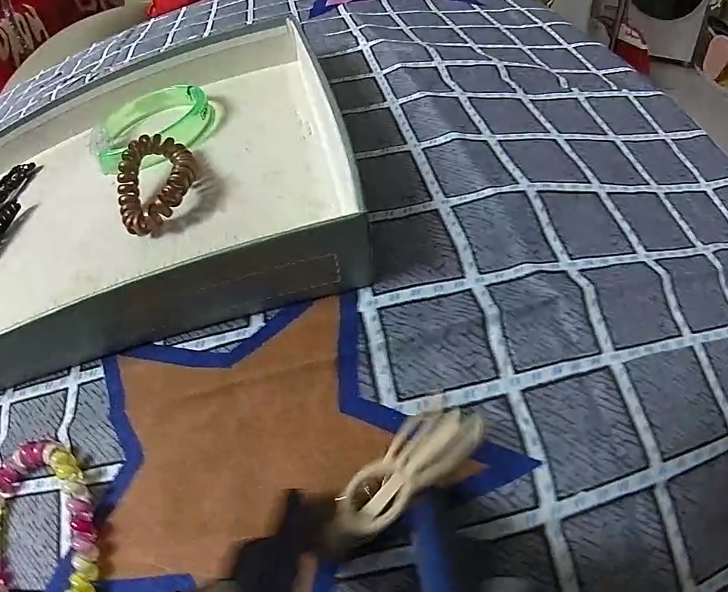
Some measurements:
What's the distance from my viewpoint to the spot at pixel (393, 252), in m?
0.178 metres.

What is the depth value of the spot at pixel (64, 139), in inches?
10.9 inches.

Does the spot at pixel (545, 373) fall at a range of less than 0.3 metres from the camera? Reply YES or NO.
YES.

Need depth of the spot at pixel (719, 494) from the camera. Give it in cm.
11.1 centimetres.

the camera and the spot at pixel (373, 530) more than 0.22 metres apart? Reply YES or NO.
NO.

